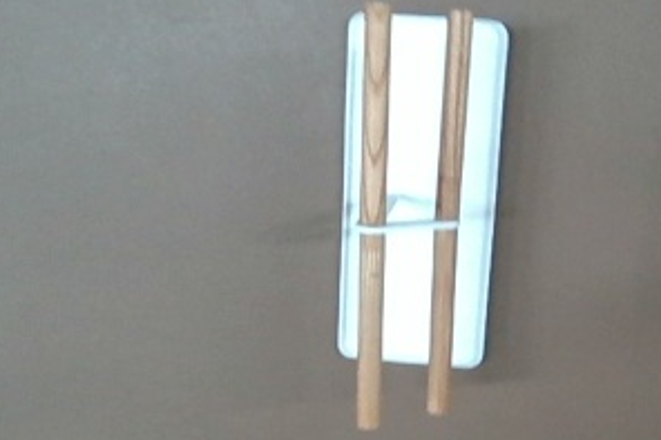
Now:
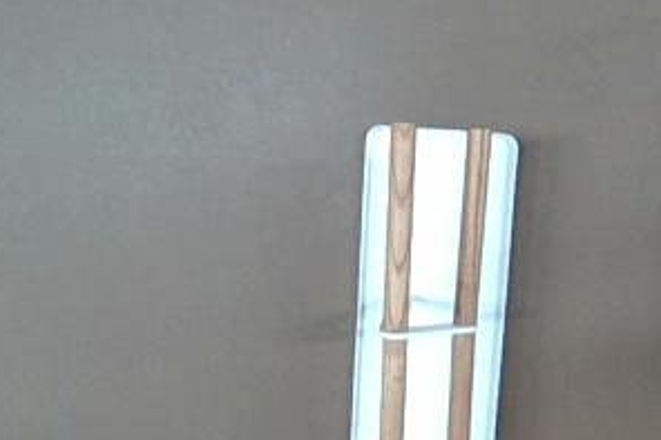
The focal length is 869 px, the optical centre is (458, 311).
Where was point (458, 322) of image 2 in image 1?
[440, 217]
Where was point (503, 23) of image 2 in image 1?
out of view
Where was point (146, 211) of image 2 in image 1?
[124, 105]
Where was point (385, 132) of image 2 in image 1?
[361, 16]
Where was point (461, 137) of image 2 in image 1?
[442, 20]
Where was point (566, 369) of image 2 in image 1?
[557, 271]
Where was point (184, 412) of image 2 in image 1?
[170, 313]
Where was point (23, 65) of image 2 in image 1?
out of view
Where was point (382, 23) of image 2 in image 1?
out of view
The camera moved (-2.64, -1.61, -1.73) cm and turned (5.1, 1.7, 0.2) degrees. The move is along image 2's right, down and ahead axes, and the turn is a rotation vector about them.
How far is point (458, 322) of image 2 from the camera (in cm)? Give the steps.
Same point in image 1: (440, 217)
Lens distortion: small
Corrected for the turn = (440, 217) rotated by (-5.1, -1.7, -0.2) degrees = (414, 295)
Parallax in x = 414 - 458 = -44 px
Pixels from centre = 414 - 458 = -44 px
Depth = (focal length · move right - pixels from centre · move ahead) / parallax = (869 · (-2.64) - (-44) · (-1.73)) / (-44) = (-2294.16 - 76.12) / (-44) = -2370.28 / (-44) = 53.9 cm
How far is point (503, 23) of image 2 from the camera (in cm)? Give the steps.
Same point in image 1: out of view, so can't triangulate
Depth by eye ≈ 59.3 cm
